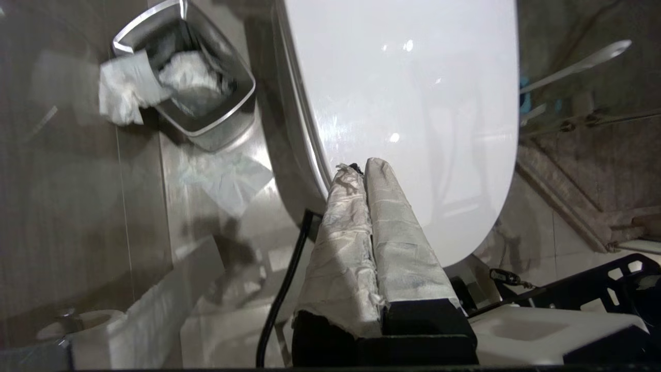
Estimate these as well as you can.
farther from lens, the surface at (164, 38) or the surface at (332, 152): surface at (164, 38)
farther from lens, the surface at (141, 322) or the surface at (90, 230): surface at (90, 230)
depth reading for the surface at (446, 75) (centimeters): 55.2
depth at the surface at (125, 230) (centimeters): 60.1
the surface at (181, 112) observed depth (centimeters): 61.1
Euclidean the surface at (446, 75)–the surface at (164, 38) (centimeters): 53.8
